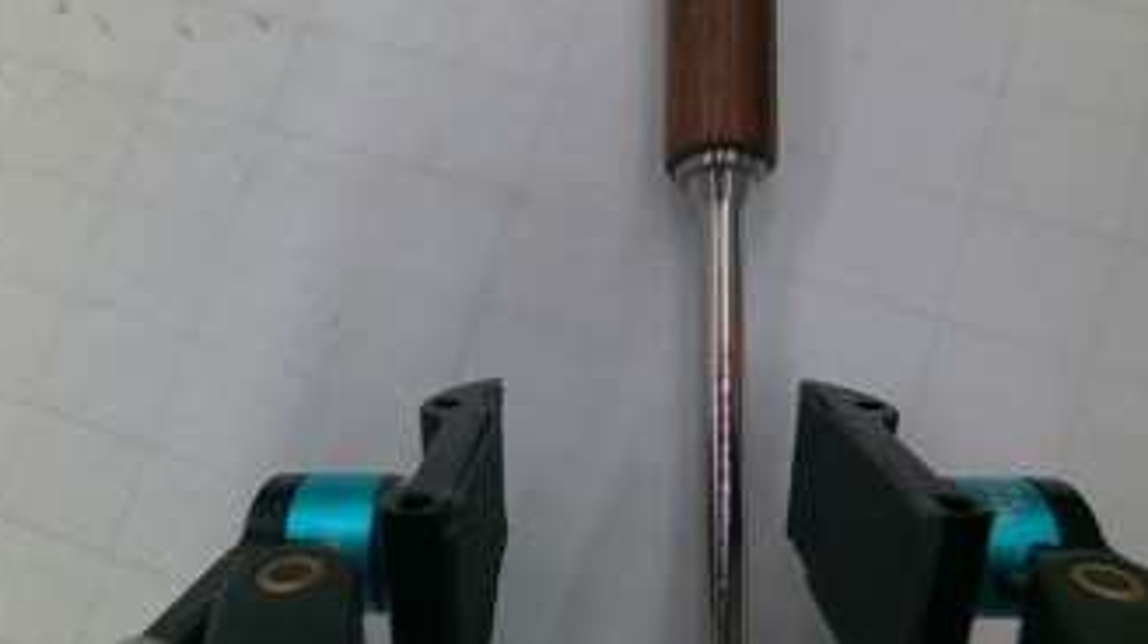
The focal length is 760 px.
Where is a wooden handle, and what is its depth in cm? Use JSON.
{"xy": [719, 29], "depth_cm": 11.2}
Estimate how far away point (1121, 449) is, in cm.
11.6
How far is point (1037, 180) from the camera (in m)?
0.122
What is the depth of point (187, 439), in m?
0.129
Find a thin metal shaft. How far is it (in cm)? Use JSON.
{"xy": [719, 173], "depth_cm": 11.1}
